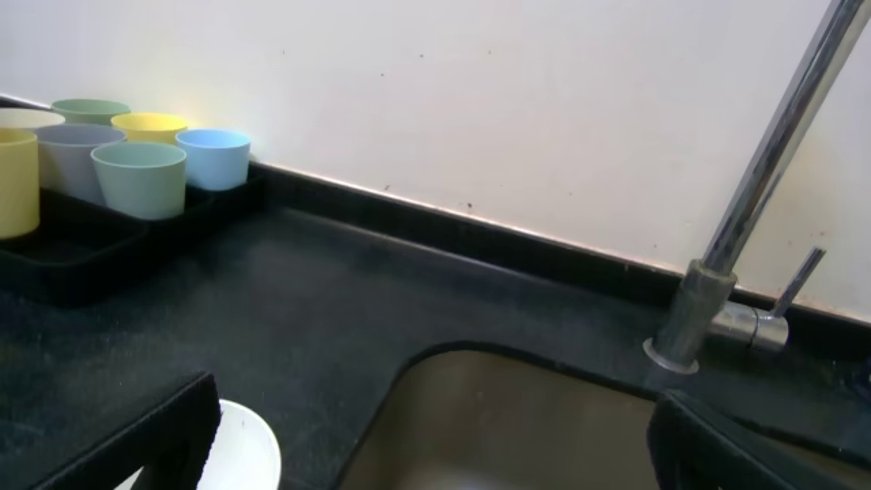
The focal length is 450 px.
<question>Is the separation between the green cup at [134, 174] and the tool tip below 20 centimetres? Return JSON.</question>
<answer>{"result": false}</answer>
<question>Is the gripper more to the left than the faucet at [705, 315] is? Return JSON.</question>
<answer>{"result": true}</answer>
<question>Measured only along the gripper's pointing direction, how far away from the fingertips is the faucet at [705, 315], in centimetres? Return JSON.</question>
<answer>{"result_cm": 22.6}</answer>
